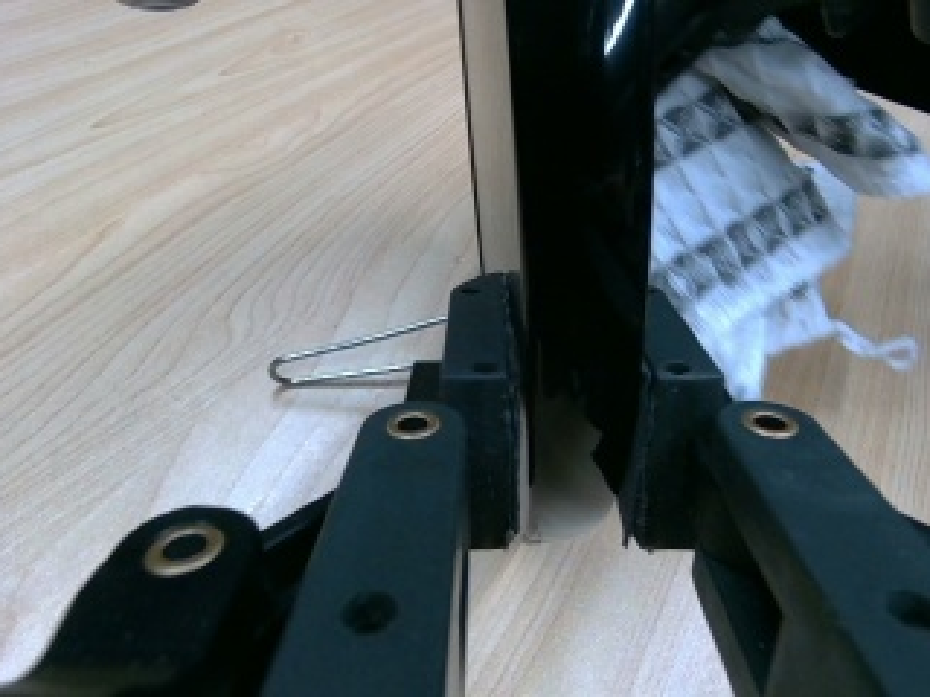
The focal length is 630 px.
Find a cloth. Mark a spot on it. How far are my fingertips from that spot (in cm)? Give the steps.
Where the fingertips would meet: pixel (536, 321), depth ≈ 10.8 cm
Cloth: pixel (751, 236), depth ≈ 17.1 cm
Ahead = object depth - fingertip depth = 17.1 - 10.8 = 6.3 cm
Right of the fingertips ≈ 6.1 cm
Down from the fingertips ≈ -2.6 cm
Straight-line distance = √(ahead² + right² + down²) = √(6.3² + 6.1² + (-2.6)²) = 9.1 cm
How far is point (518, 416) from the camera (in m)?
0.087
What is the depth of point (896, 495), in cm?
21.8
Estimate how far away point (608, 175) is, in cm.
7.1
